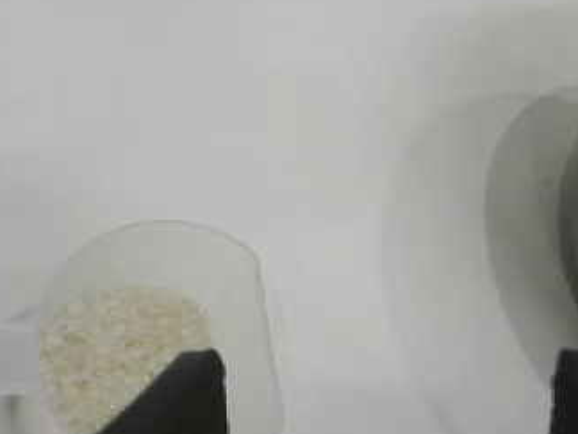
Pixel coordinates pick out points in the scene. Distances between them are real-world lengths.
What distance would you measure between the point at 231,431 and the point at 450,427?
8.9 centimetres

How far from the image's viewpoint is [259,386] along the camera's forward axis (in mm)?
342

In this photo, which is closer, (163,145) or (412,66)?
(163,145)

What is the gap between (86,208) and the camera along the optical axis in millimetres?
350

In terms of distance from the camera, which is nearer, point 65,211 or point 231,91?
point 65,211

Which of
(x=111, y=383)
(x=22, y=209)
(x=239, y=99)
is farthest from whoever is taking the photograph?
(x=239, y=99)

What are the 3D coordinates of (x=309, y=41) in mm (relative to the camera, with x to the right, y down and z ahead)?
(10, -82, 434)

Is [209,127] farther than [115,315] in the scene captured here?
Yes

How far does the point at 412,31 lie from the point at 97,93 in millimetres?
170

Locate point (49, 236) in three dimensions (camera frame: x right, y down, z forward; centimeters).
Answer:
(-8.4, 0.7, 33.9)

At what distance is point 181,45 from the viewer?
0.403 meters

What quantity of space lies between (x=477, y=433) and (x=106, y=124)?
0.625 ft

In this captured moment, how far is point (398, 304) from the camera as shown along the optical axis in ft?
1.247

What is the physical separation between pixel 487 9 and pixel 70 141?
0.247 meters

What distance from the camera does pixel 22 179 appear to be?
0.346m

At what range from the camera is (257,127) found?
39.8cm

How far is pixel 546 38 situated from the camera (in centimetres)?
49.9

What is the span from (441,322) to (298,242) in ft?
0.227

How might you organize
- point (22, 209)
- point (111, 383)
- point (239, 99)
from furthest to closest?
1. point (239, 99)
2. point (22, 209)
3. point (111, 383)

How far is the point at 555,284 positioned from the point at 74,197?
0.214 m

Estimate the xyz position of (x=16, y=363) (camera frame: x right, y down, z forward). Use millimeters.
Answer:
(-88, 48, 314)

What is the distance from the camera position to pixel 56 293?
0.313 metres

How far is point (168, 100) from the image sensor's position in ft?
1.268
